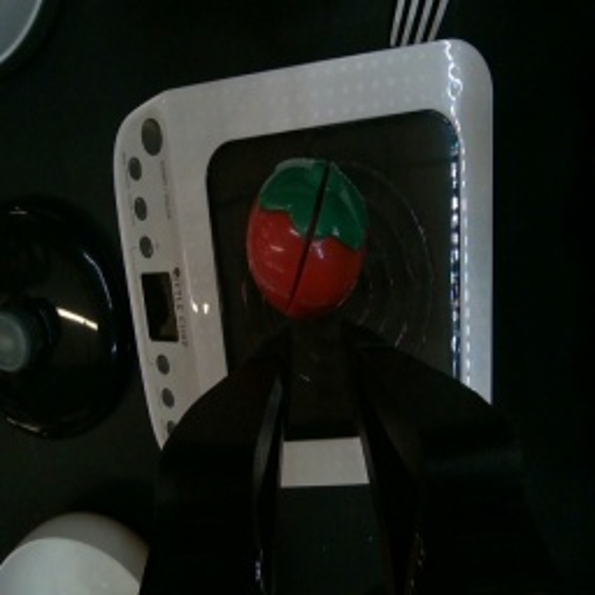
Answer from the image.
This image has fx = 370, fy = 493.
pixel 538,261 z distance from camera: 190 millimeters
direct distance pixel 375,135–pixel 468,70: 44 millimeters
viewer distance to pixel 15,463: 232 millimeters
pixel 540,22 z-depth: 175 millimeters
